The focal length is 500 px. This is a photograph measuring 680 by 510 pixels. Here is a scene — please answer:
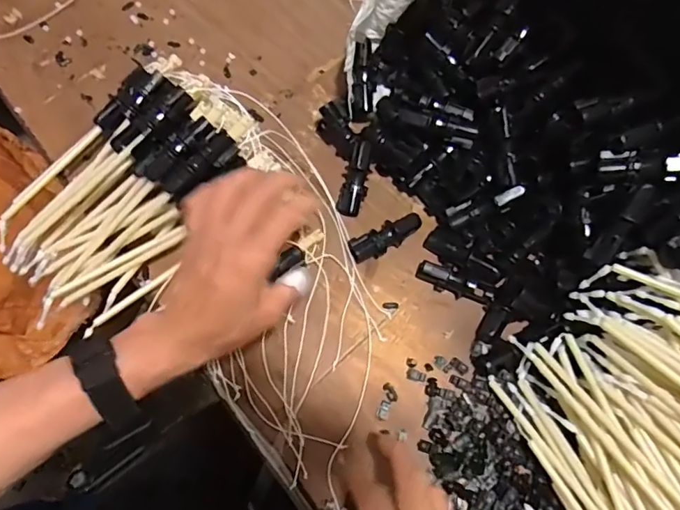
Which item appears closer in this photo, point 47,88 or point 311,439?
point 311,439

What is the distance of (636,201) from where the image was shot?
368 millimetres

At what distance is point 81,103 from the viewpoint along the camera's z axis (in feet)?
1.582

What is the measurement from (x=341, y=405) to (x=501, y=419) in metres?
0.129

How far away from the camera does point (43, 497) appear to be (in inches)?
22.21

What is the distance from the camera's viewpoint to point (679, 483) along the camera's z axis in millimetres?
344

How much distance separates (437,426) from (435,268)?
129 millimetres

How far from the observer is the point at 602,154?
14.67 inches

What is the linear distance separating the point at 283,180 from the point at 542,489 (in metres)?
0.302

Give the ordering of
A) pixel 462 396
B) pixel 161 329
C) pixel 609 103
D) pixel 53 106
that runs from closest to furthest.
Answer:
pixel 161 329 → pixel 609 103 → pixel 462 396 → pixel 53 106

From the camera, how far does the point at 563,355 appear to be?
0.397 m

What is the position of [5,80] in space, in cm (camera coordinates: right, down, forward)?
(-33.8, -17.6, 49.3)

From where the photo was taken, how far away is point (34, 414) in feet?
0.935

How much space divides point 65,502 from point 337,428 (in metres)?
0.391

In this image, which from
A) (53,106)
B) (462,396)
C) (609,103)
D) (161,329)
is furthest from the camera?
(53,106)

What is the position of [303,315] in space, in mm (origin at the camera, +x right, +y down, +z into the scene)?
(-32, 52, 428)

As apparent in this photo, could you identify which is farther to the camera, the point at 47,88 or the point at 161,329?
the point at 47,88

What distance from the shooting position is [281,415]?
39.6 cm

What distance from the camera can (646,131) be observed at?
36.1 centimetres

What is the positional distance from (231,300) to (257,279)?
22 mm

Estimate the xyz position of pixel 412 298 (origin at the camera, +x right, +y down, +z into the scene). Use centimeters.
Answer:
(6.4, 3.9, 44.3)

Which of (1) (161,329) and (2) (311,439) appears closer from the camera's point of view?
(1) (161,329)

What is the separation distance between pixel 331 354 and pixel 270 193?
0.152 m
